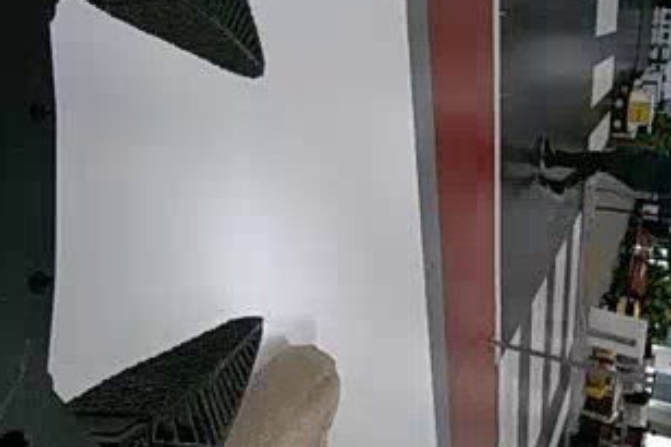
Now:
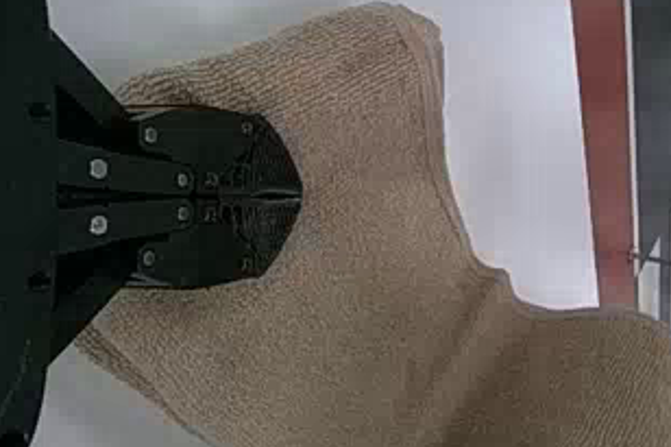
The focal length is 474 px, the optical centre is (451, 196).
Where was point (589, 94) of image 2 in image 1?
[459, 192]
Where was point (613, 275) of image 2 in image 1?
[475, 362]
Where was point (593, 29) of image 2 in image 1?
[465, 136]
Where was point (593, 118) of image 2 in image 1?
[462, 214]
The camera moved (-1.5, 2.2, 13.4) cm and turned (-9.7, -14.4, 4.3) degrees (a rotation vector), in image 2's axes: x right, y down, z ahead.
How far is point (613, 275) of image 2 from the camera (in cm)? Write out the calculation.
In image 1: (475, 362)
Lens distortion: small
With the camera's turn undone = (475, 362) rotated by (9.7, 14.4, -4.3) degrees = (605, 275)
Parallax in x = 605 − 613 = -8 px, too small to triangulate
Estimated depth ≈ 294.9 cm
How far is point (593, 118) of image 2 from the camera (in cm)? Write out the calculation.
In image 1: (462, 214)
Lens distortion: small
With the camera's turn undone = (462, 214) rotated by (9.7, 14.4, -4.3) degrees = (584, 127)
Parallax in x = 584 − 593 = -9 px, too small to triangulate
Estimated depth ≈ 237.4 cm
